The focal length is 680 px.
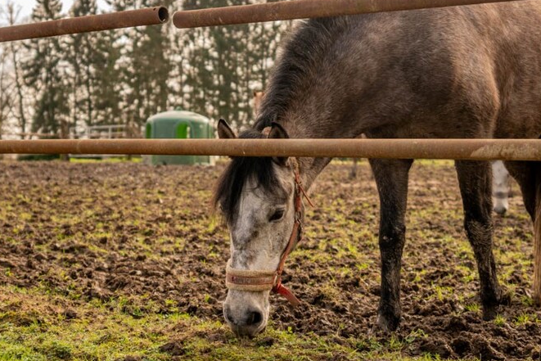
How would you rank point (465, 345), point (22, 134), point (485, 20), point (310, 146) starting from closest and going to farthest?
1. point (310, 146)
2. point (465, 345)
3. point (485, 20)
4. point (22, 134)

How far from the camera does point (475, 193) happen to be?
13.4 ft

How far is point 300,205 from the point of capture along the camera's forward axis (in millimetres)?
3667

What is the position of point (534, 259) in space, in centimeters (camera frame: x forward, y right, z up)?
(488, 179, -52)

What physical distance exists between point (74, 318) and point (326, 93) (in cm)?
190

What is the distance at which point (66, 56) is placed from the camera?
38.1m

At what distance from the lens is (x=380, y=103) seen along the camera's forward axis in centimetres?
395

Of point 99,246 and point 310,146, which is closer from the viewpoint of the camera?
point 310,146

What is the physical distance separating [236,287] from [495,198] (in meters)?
7.14

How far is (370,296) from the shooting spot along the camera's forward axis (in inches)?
180

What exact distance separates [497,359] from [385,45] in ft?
5.69

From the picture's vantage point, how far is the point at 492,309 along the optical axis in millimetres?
4229

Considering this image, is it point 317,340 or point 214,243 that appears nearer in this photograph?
point 317,340

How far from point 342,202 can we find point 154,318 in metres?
6.59

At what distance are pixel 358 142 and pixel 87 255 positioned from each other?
350 centimetres

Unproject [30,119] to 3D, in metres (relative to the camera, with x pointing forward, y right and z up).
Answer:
(39.83, -14.55, 3.65)

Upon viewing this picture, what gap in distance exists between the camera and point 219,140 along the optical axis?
10.6 ft

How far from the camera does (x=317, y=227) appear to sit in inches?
300

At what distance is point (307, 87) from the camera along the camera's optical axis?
3.79 metres

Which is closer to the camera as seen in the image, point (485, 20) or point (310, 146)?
point (310, 146)

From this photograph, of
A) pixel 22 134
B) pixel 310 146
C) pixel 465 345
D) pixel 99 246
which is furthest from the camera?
pixel 22 134

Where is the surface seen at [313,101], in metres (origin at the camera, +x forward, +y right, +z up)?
(3.80, 0.24, 0.45)

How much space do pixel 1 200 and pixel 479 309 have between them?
7305mm
